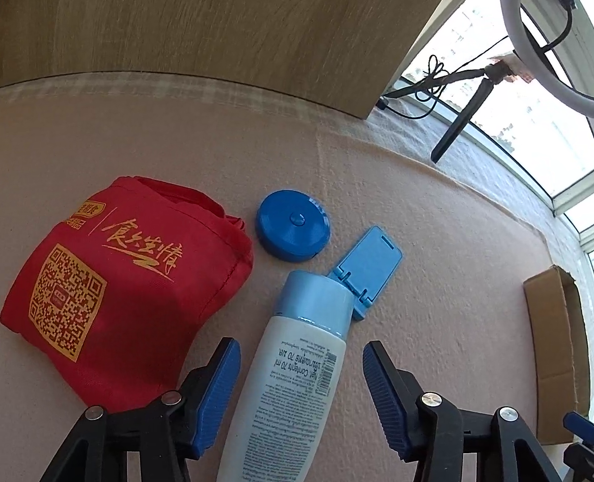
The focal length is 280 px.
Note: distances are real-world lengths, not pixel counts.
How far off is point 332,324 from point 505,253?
0.341 metres

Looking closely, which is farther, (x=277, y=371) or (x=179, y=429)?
(x=277, y=371)

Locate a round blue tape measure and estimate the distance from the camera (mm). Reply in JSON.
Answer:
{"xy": [292, 225], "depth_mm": 176}

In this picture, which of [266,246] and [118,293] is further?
[266,246]

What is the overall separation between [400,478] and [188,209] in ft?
0.713

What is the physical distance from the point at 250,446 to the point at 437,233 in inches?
9.99

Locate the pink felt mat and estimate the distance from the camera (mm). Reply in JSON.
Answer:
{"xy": [435, 243], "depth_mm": 251}

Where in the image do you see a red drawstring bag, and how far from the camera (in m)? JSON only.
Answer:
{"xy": [120, 297], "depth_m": 0.087}

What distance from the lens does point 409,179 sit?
283 mm

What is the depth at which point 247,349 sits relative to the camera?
14.2 cm

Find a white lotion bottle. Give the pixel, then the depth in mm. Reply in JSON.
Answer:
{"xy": [282, 396], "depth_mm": 111}

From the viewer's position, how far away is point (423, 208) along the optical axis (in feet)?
0.883

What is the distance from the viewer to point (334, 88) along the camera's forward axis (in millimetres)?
273

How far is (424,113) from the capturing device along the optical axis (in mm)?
426

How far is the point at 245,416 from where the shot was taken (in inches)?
4.19

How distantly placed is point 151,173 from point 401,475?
0.275 meters

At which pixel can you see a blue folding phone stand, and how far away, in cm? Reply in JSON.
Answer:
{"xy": [368, 270], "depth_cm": 19.4}

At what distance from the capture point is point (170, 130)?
7.60 inches

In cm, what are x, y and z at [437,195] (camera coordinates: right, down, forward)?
(16.4, -5.8, 29.5)

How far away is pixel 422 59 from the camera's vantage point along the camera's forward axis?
320 millimetres

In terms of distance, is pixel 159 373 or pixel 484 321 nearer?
pixel 159 373

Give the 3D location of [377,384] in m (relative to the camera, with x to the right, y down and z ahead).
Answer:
(0.030, 0.052, 0.088)
